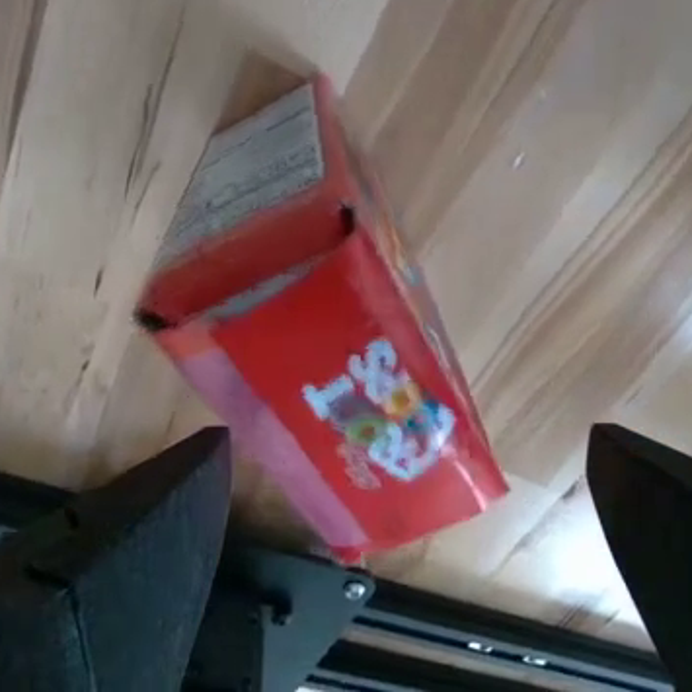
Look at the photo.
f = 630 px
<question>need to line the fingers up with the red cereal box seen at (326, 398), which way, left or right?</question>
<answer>Left</answer>
